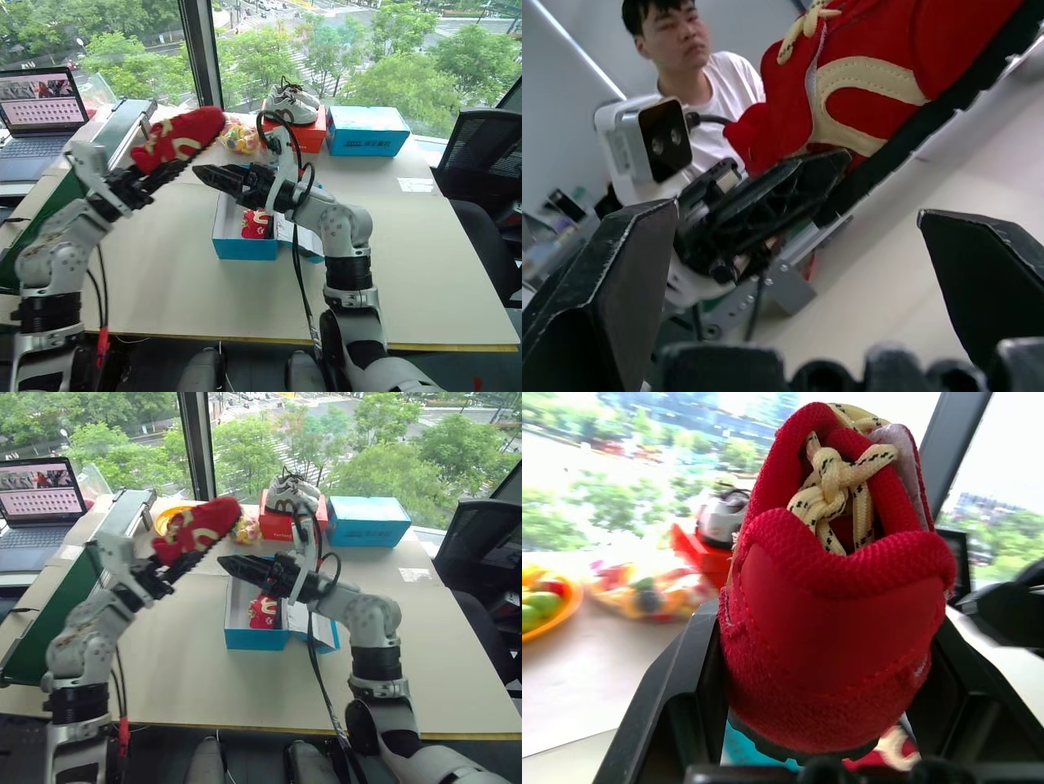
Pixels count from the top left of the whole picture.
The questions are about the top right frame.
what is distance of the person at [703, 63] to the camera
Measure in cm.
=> 93.0 cm.
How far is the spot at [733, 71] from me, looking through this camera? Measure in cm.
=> 98.7 cm.
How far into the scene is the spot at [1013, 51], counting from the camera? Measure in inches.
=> 6.0 in.
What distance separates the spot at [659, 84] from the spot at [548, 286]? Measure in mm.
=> 989 mm.
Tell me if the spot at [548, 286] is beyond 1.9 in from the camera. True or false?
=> True.
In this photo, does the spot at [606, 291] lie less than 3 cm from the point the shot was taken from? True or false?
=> False.
